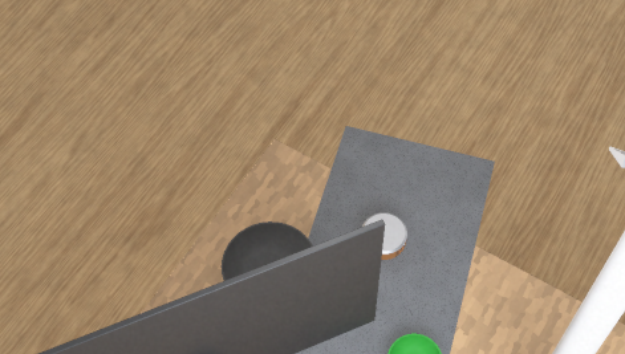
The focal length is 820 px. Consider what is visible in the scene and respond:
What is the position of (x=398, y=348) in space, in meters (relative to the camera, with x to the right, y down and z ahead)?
(0.150, 0.298, 1.401)

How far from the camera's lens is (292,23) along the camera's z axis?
268.1 cm

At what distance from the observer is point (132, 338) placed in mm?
973

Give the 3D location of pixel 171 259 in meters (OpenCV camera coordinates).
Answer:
(-0.390, 0.229, 2.271)

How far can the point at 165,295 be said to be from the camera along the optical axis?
1481 mm

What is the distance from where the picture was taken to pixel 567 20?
2.657 meters

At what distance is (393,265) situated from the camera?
1495 millimetres

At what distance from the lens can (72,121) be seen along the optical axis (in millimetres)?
2513

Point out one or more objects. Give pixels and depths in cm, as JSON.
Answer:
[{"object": "monitor", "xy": [189, 353], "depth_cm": 108.5}]

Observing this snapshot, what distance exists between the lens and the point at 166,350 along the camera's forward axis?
1046mm

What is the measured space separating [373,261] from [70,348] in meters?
0.394

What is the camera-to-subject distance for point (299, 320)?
45.22 inches
